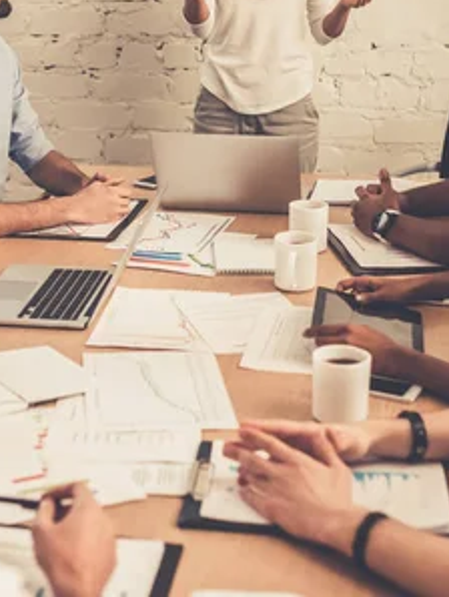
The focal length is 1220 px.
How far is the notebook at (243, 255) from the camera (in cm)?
227.7
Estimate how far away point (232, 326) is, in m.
1.955
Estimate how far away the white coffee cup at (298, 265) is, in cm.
209.0
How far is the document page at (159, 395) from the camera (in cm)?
165.0
